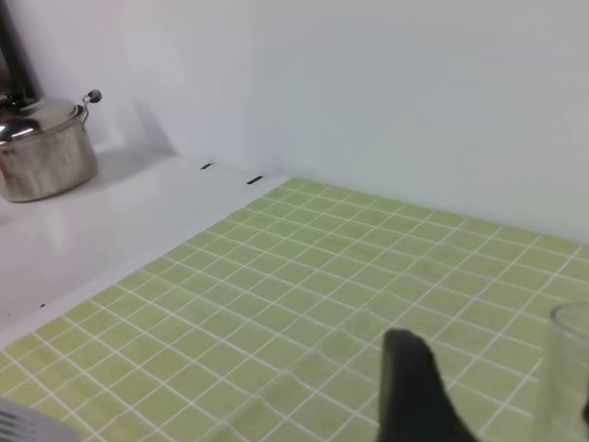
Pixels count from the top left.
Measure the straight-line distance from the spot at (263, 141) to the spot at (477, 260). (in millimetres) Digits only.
449
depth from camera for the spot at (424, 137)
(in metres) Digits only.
0.796
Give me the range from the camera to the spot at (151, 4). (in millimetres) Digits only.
1074
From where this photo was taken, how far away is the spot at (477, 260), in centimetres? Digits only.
70.7
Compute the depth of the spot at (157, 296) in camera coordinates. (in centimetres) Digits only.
75.4
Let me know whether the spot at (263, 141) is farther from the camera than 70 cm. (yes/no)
yes
